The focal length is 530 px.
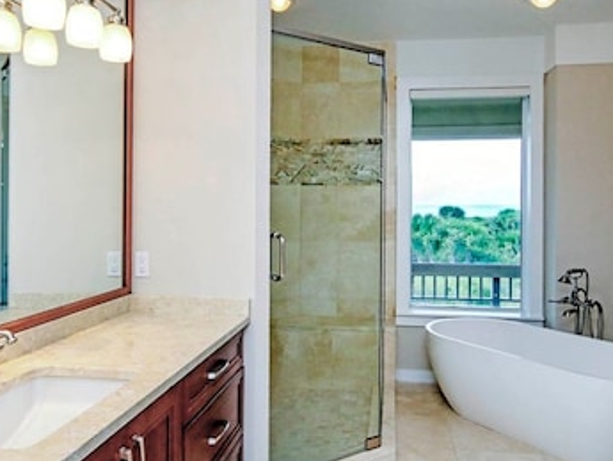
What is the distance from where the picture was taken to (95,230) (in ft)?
7.24

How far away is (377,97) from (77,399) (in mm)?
2491

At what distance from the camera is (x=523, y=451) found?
10.1 ft

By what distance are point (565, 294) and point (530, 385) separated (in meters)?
1.07

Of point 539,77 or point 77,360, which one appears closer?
point 77,360

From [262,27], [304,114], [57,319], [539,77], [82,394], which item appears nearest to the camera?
[82,394]

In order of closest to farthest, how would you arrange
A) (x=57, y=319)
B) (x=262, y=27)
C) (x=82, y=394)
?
1. (x=82, y=394)
2. (x=57, y=319)
3. (x=262, y=27)

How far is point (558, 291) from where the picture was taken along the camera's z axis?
385 centimetres

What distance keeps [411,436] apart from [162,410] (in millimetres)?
2141

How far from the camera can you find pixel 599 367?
11.3ft

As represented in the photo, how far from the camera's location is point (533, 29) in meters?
3.80

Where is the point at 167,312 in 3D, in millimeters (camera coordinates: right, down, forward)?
(-625, 363, 2376)

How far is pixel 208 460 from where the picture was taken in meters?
1.88

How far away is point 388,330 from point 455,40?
2280 millimetres

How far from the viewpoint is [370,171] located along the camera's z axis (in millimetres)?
3472

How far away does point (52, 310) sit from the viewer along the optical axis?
75.1 inches

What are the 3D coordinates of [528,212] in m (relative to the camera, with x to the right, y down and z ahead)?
(1.68, -0.14, 4.08)

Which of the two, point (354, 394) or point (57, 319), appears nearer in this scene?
point (57, 319)

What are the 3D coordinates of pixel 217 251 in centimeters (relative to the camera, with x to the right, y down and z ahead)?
(-40, 9, 235)

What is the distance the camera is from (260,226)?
234 cm

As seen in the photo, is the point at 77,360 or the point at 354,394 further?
the point at 354,394

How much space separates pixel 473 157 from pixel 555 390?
2001 mm

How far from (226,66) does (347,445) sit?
6.70 ft
